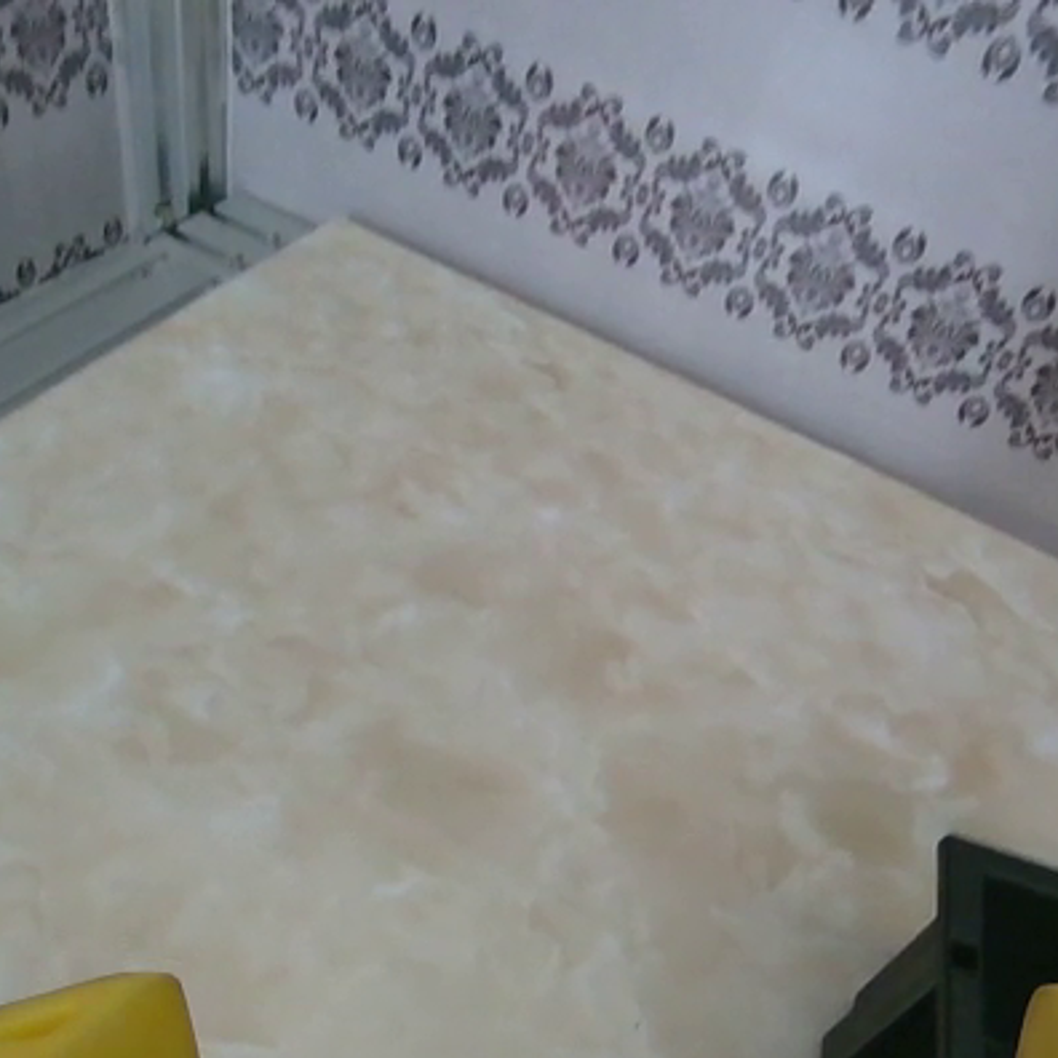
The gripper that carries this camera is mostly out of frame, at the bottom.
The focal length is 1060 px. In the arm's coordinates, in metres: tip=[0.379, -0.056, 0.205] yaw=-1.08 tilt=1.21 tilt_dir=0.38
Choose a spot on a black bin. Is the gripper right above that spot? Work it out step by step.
Black bin: at (963, 1005)
Where the gripper would land: below the picture
Offset right in the picture ≈ 0.115 m
Offset up in the picture ≈ 0.062 m
Picture right, in the arm's axes = (cos(yaw), sin(yaw)) = (cos(-1.08), sin(-1.08)) = (0.471, -0.882)
Picture up, in the arm's axes = (-sin(yaw), cos(yaw)) = (0.882, 0.471)
Move = offset right * picture right + offset up * picture up = 0.115 * (0.471, -0.882) + 0.062 * (0.882, 0.471) = (0.109, -0.072) m
Goal = tip + move = (0.379, -0.056) + (0.109, -0.072) = (0.488, -0.128) m
Length of the move = sqrt(0.109^2 + (-0.072)^2) = 0.131 m
Lined up (within 0.02 m)? 0.131 >= 0.02, so no
